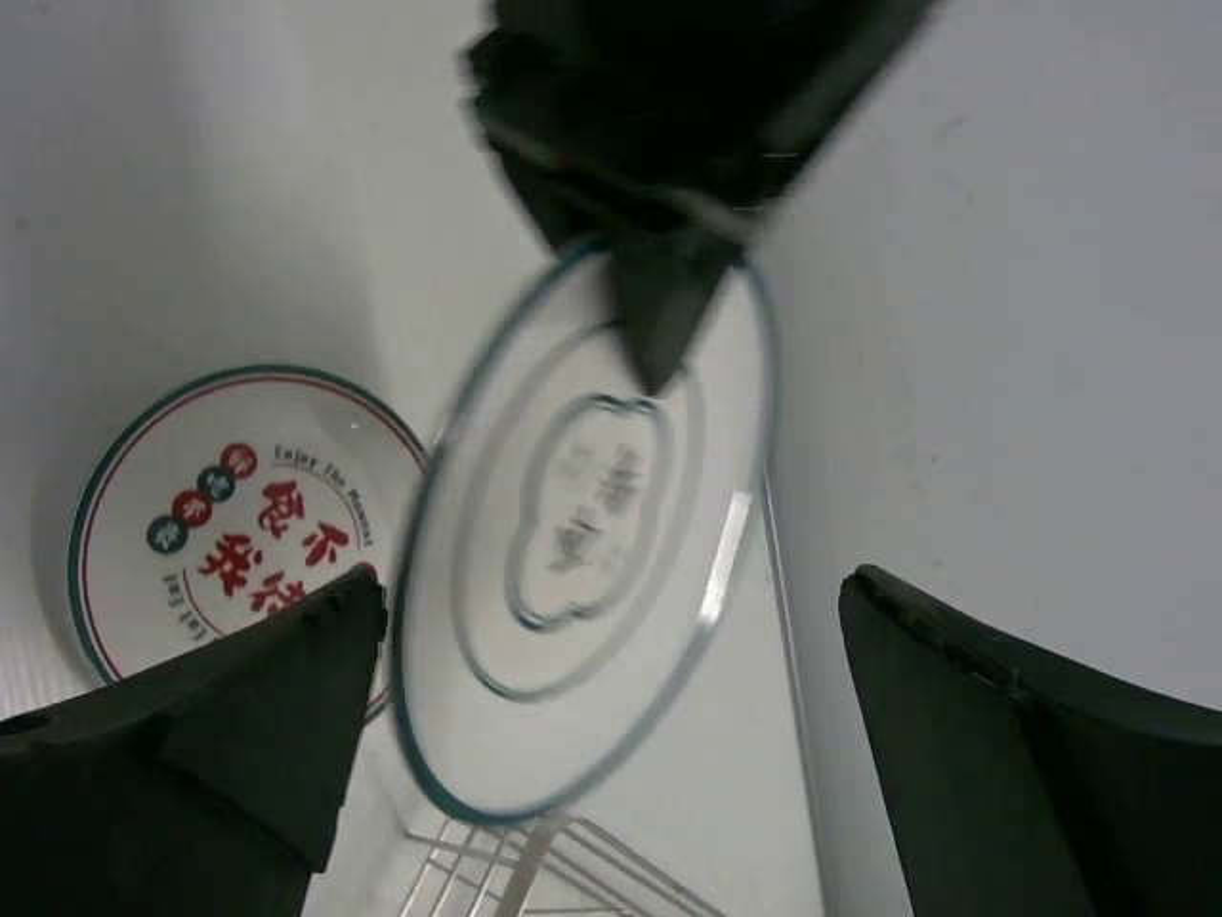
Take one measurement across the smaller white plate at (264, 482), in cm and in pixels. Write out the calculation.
Physical span ≈ 16.8 cm
Opposite edges: (70, 563), (411, 432)
Span in the image = √((411 − 70)² + (563 − 432)²) = 365 px
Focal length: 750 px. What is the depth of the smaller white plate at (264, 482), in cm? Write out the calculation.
Distance from the camera = focal length × physical span / span in the image = 750 × 16.8 / 365 = 34.5 cm
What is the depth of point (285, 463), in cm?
36.1
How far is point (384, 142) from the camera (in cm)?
42.0
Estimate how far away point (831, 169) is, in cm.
70.7
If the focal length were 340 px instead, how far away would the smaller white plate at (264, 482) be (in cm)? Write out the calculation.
Distance from the camera = focal length × physical span / span in the image = 340 × 16.8 / 365 = 15.6 cm
